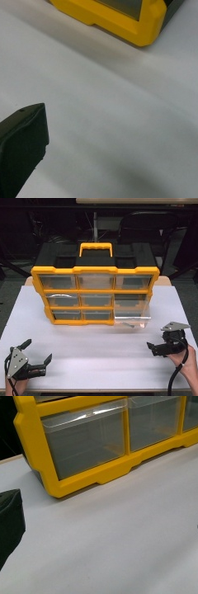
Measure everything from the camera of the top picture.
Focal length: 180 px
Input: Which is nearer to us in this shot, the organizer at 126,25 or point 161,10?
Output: point 161,10
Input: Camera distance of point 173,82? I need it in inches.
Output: about 6.8 inches
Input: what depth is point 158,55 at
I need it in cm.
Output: about 18.9 centimetres
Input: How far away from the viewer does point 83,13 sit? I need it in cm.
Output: about 19.8 centimetres
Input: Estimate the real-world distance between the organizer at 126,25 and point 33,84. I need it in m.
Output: about 0.108 metres
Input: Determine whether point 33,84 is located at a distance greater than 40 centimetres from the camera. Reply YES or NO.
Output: NO
